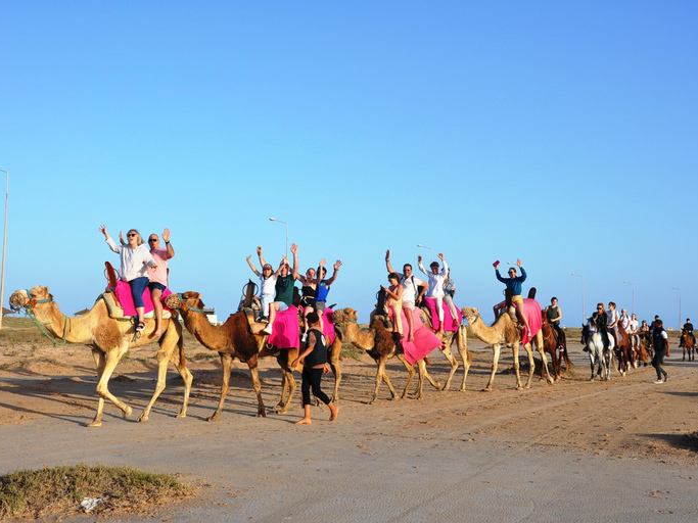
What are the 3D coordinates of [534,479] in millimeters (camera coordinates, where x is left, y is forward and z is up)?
(-2111, 8589, -2478)

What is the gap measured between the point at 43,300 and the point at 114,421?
2.52 metres

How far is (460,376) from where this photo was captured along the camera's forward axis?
26.4 metres

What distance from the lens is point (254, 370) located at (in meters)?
14.8

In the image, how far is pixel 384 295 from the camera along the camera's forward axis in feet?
60.1

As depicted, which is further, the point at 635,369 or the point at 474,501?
the point at 635,369

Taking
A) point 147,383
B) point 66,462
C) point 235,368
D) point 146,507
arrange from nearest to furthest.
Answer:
1. point 146,507
2. point 66,462
3. point 147,383
4. point 235,368

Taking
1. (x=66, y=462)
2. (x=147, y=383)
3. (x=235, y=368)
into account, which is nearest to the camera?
(x=66, y=462)

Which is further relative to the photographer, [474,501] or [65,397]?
[65,397]

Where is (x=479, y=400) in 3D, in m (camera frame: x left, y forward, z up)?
(-3.03, 17.53, -3.23)

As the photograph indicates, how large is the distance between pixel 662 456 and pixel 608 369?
15.1m

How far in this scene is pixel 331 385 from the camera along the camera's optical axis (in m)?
21.8

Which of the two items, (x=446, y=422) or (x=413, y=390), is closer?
(x=446, y=422)

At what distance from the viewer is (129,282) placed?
13.3m

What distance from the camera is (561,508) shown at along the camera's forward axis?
731 centimetres

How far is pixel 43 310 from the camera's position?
12.8 metres

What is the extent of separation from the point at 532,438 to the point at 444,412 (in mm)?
3642

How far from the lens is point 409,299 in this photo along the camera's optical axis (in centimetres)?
1812

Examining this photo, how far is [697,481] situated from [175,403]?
11.2 m

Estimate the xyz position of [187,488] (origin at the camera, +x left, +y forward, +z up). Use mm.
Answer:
(1658, 7791, -2336)

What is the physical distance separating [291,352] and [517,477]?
7.39 meters

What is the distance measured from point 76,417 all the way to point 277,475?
693cm

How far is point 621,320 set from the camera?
29093 mm
